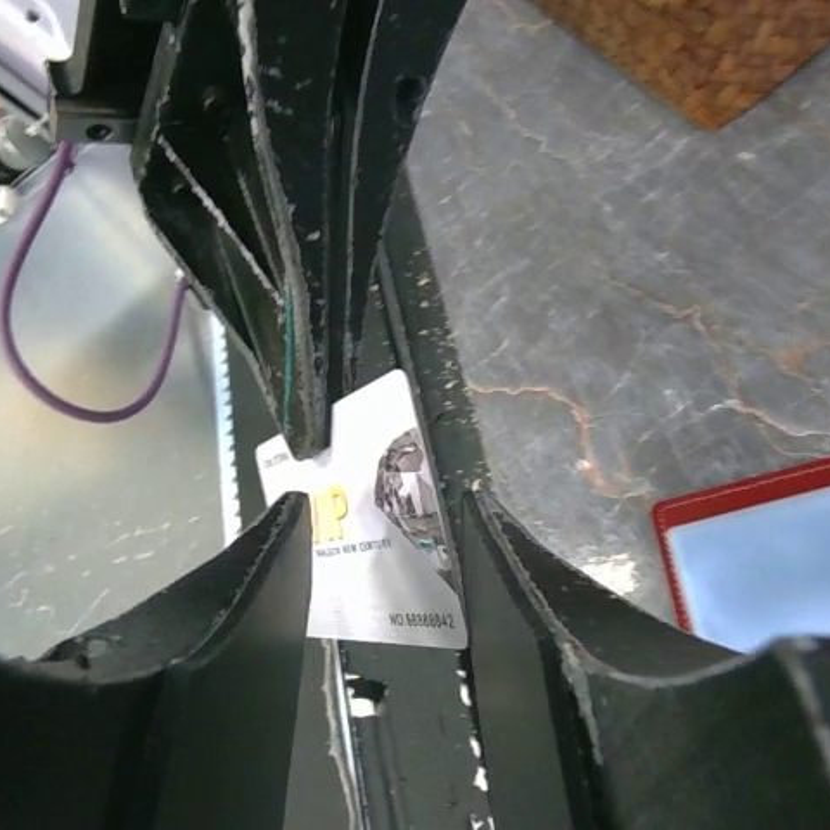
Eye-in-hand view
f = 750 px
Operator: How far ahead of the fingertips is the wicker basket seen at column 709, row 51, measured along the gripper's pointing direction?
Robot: Estimated 23.8cm.
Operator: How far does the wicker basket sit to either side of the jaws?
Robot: 13.5cm right.
